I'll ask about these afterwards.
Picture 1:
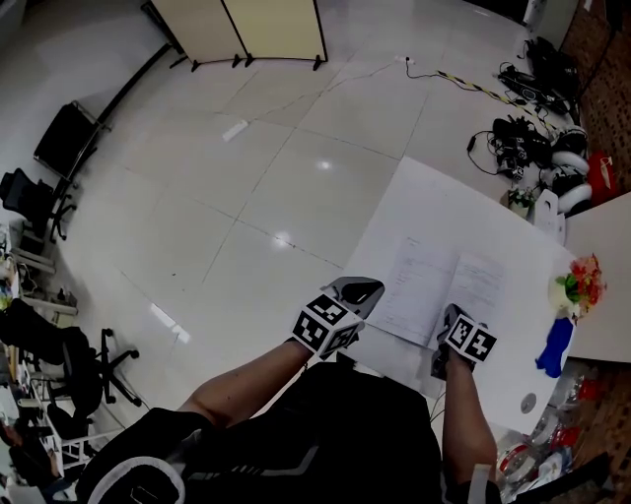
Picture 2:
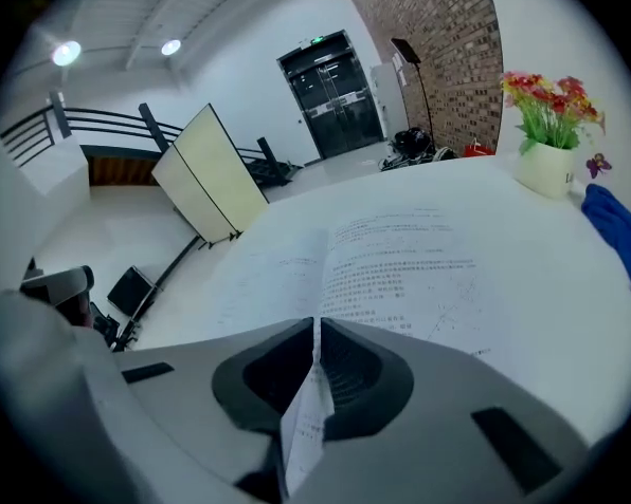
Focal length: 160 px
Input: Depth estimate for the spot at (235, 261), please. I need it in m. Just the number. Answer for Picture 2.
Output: 0.31
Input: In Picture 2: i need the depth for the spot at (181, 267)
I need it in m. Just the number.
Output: 2.94
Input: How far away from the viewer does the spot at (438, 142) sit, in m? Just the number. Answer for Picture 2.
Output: 1.72
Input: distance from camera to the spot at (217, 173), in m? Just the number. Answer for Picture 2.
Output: 1.87
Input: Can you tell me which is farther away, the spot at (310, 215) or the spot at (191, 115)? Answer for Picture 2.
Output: spot at (191, 115)
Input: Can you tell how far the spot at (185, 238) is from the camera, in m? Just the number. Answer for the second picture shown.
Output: 3.43
